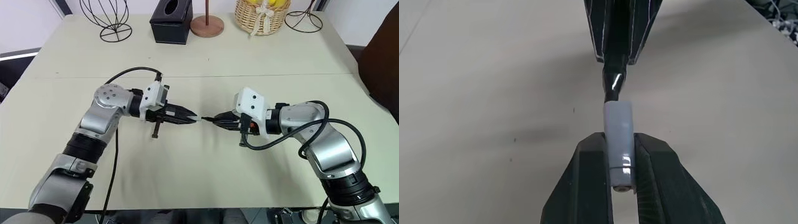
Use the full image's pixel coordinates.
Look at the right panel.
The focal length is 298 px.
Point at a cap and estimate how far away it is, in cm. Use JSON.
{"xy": [619, 136], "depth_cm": 9.3}
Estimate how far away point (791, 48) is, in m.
0.25
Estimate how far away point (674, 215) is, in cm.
6.2
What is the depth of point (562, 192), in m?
0.07
